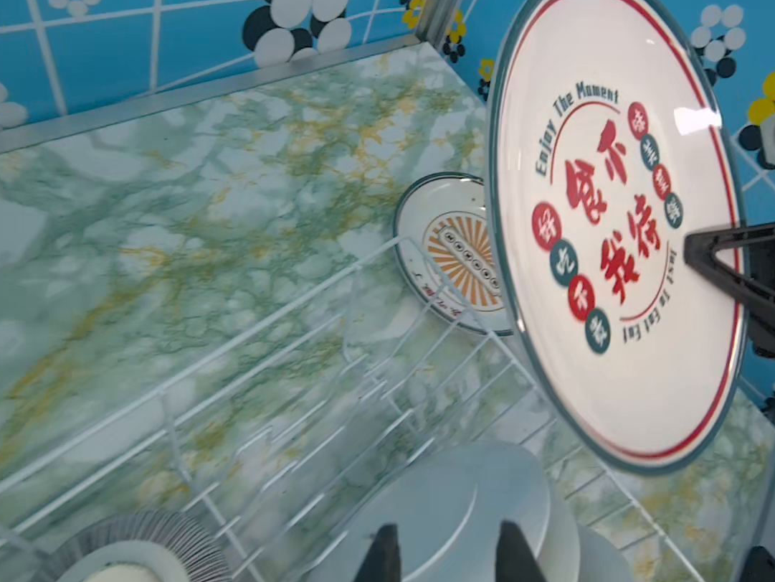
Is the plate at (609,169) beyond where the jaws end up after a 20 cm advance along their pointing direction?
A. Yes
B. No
B
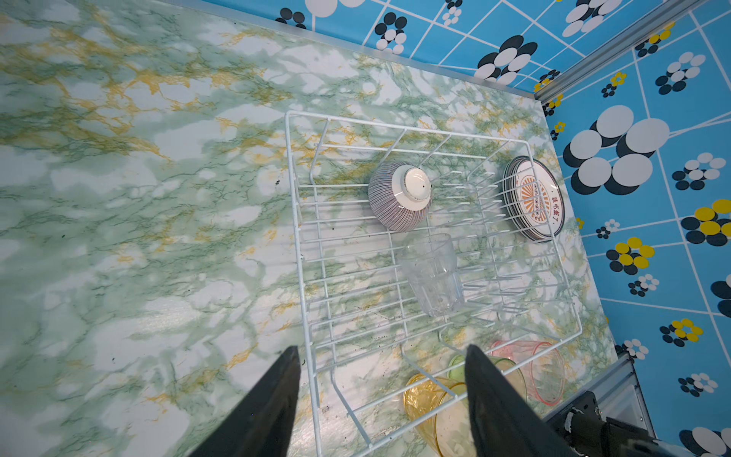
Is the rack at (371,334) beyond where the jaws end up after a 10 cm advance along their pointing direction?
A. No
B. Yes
B
